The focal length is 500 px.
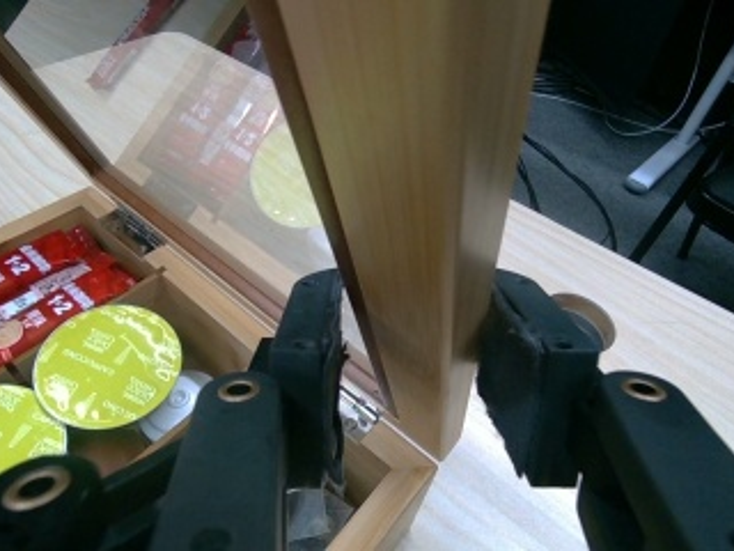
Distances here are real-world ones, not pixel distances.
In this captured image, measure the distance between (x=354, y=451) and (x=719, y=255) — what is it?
4.974 feet

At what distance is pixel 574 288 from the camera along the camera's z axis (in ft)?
1.14

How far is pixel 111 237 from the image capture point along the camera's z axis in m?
0.25

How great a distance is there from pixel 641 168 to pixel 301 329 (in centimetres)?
175.2

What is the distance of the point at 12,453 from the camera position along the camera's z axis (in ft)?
0.56

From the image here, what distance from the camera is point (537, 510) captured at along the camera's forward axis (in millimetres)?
242

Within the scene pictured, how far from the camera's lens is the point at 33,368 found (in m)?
0.20

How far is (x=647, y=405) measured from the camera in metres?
0.07

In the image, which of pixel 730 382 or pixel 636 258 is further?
pixel 636 258

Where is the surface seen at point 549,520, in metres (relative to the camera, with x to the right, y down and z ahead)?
(0.088, 0.118, 0.239)

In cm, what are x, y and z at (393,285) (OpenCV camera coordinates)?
(0.4, 0.2, 7.7)

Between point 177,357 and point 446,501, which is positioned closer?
point 177,357

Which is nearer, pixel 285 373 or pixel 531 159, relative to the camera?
pixel 285 373

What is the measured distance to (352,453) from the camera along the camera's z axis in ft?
0.62

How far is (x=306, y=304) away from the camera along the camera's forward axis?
0.08 metres

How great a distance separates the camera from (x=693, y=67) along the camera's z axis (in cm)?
161.1

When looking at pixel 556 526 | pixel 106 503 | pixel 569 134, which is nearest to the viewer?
pixel 106 503

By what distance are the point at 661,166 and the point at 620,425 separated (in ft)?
5.89

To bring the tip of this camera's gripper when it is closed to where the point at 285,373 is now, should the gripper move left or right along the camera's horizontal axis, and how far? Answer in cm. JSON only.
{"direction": "left", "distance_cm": 2.0}

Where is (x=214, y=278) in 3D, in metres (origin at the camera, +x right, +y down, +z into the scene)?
(-0.069, 0.002, 0.225)

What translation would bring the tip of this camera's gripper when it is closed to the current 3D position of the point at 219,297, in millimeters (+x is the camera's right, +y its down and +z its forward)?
(-74, 1, 107)

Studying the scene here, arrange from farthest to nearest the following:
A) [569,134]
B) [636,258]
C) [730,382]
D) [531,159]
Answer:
[569,134]
[531,159]
[636,258]
[730,382]

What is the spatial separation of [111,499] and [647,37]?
1.76m

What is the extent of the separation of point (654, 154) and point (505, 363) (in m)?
1.84

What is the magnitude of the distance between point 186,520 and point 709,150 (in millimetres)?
1047

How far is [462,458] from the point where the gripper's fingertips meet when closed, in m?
0.17

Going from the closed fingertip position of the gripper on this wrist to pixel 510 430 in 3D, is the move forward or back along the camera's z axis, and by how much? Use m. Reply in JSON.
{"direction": "back", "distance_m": 0.025}
